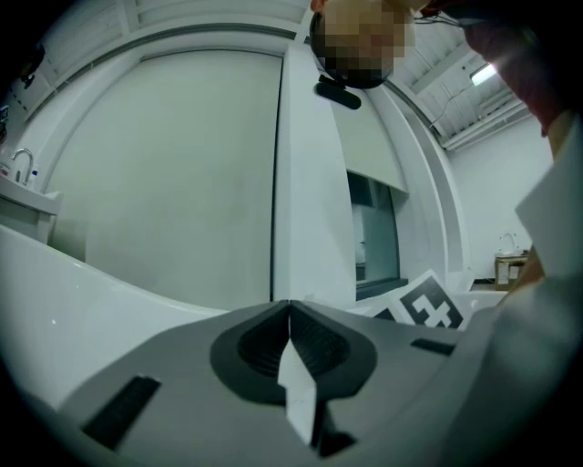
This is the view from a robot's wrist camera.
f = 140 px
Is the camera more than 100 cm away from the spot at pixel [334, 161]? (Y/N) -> N.
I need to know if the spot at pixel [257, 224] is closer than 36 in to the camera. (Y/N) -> Y.
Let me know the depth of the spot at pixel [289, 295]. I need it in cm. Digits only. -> 30.4
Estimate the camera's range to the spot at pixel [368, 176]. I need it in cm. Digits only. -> 71.1
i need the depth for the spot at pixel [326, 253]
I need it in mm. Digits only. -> 354
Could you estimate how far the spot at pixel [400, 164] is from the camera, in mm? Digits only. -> 920
